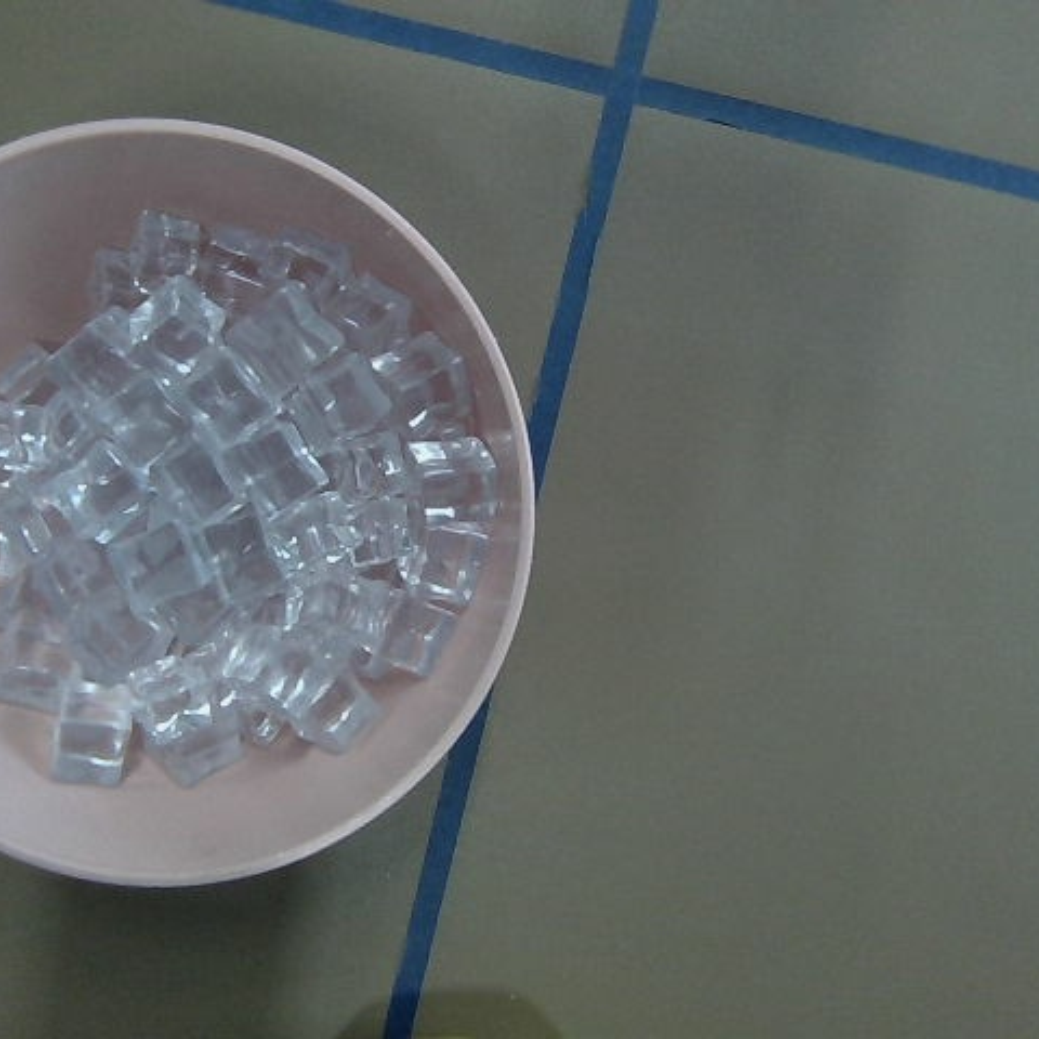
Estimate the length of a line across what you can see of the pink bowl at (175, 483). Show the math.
Real size ≈ 20.0 cm
Endpoints: (175, 122), (175, 884)
Apparent size = 884 - 122 = 762 px
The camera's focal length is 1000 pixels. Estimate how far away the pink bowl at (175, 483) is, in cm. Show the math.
Depth = focal length · real size / apparent size = 1000 · 20.0 / 762 = 26.2 cm
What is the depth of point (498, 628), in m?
0.269
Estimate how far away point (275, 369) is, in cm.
29.8
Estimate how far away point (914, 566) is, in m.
0.359
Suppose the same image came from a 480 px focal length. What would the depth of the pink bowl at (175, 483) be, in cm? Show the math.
Depth = focal length · real size / apparent size = 480 · 20.0 / 762 = 12.6 cm
